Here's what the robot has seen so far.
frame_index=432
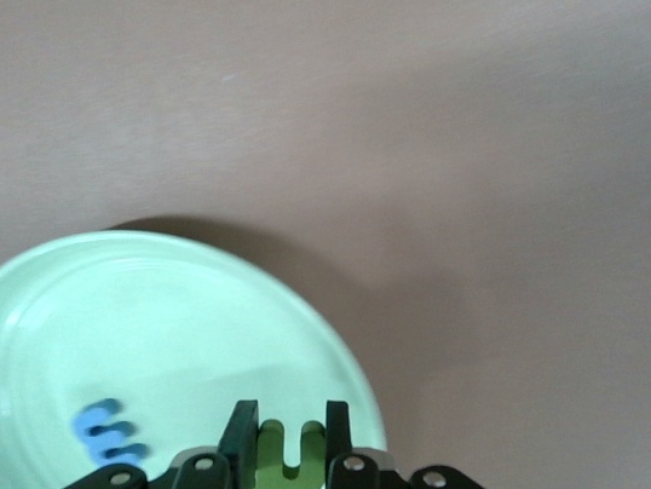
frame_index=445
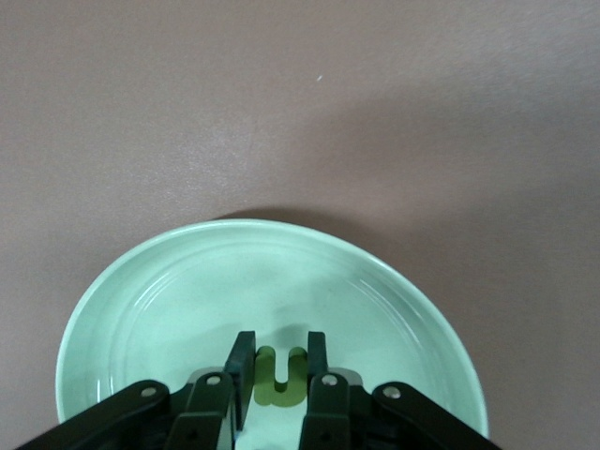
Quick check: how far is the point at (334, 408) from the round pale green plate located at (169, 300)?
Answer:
That's roughly 112 millimetres.
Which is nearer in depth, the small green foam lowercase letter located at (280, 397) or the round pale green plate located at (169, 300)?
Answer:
The small green foam lowercase letter is closest.
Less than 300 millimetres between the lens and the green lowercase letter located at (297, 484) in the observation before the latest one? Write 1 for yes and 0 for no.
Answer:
1
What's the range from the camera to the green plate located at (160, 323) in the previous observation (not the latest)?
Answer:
The depth is 210 millimetres.
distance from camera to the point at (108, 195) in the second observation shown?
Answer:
180 millimetres from the camera.
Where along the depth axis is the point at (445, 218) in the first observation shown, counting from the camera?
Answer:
It's roughly 194 millimetres from the lens.
